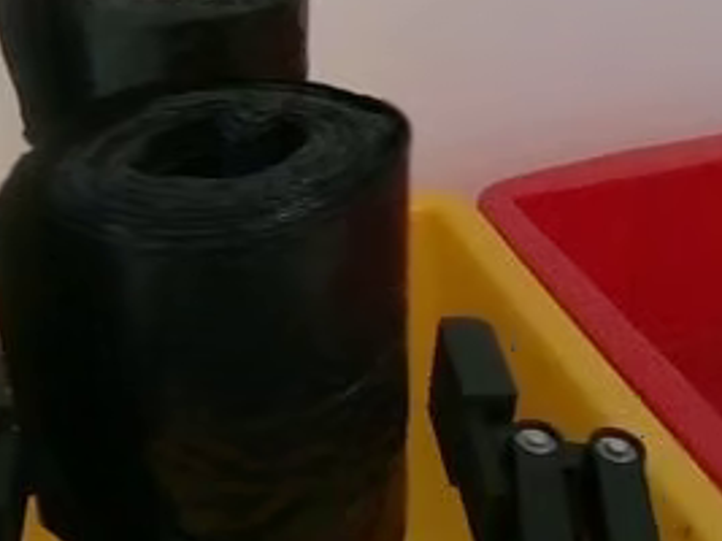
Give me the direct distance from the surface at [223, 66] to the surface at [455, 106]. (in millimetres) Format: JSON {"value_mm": 167}
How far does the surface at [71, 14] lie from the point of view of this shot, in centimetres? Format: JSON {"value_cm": 18.0}
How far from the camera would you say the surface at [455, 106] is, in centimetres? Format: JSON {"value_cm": 34.0}
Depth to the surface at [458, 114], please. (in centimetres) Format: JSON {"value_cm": 34.2}
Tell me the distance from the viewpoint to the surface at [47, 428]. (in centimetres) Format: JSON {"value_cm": 14.8}
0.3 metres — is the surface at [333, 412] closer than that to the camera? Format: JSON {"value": true}
